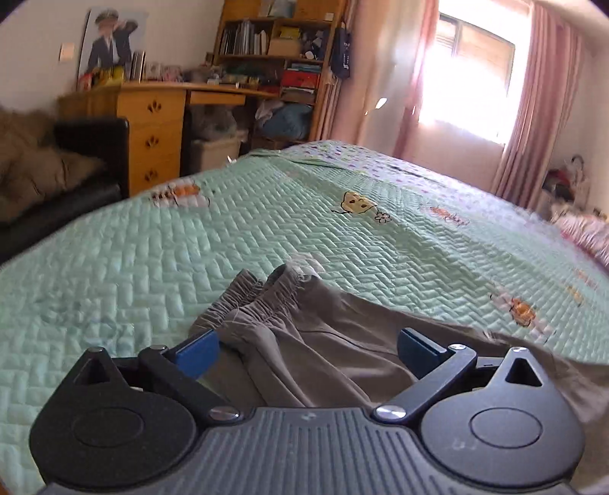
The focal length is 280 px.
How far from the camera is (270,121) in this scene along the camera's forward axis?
2001 millimetres

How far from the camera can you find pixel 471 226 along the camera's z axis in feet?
2.201

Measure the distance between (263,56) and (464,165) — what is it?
192.0cm

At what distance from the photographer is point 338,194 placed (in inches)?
22.45

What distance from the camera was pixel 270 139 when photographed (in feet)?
6.647

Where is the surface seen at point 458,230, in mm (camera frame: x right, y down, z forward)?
(359, -79, 608)

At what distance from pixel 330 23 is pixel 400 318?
2.252 m

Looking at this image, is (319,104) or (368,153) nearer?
(368,153)

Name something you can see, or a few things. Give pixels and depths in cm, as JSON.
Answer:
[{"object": "dark sofa", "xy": [95, 141], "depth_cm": 71.7}, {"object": "bookshelf", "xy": [274, 42], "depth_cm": 171.7}]

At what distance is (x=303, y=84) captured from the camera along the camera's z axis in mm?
1832

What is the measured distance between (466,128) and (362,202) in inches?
87.50

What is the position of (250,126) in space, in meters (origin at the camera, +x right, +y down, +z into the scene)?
(-0.452, -1.070, 2.025)

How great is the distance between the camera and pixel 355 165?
1.008m

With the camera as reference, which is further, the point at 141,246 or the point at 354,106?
the point at 354,106

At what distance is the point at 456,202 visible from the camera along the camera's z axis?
0.919 m

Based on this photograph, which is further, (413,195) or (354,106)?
(354,106)

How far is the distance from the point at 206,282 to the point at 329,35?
7.205 feet

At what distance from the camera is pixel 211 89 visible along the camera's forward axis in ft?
4.202
